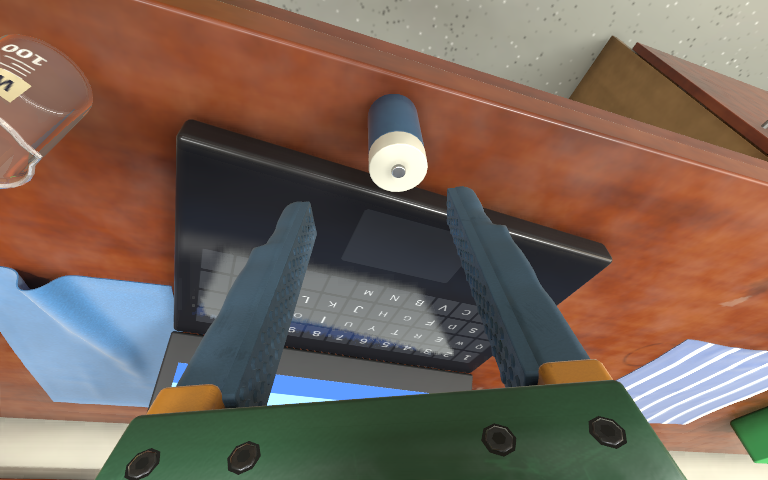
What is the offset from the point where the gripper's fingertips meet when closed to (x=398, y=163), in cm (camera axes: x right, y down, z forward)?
(1.0, -3.0, 4.1)

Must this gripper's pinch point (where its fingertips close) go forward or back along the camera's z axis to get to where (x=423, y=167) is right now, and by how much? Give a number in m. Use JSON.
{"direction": "forward", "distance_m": 0.043}

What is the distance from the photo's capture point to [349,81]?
0.233 m

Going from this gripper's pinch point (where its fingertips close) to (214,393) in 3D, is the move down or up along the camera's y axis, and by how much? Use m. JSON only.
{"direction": "down", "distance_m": 0.043}

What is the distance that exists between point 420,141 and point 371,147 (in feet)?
0.091

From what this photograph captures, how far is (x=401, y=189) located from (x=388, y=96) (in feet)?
0.205

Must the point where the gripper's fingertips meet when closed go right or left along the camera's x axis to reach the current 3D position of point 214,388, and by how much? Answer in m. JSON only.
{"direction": "left", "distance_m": 0.033}

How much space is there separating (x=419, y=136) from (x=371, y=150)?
0.029 metres

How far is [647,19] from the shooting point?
1.001 metres

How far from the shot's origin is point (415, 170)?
0.212 m

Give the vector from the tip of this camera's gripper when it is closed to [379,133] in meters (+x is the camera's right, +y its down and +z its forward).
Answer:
(-0.001, -0.047, 0.045)

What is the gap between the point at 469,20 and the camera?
98.5 centimetres

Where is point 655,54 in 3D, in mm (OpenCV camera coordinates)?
(641, -438, 892)

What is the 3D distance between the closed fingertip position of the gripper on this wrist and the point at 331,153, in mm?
119

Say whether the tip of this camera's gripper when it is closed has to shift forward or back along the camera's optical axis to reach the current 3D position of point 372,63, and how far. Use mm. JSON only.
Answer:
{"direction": "forward", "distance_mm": 62}

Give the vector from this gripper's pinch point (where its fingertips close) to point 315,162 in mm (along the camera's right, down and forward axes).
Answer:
(-46, -41, 94)

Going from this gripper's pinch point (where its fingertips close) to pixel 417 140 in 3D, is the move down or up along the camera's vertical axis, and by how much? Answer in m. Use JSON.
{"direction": "up", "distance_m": 0.042}

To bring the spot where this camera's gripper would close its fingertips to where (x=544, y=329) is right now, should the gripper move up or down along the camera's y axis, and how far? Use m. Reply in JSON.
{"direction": "down", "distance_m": 0.033}

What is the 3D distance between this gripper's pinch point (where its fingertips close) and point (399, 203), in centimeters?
10.9

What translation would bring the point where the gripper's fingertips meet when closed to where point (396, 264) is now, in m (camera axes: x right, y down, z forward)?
(0.013, 0.034, 0.158)
